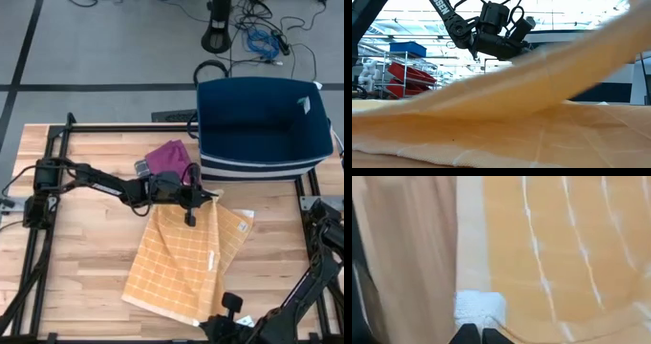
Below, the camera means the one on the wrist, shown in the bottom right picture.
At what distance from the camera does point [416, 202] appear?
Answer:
About 0.253 meters.
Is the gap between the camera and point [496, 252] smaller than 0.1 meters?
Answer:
No.
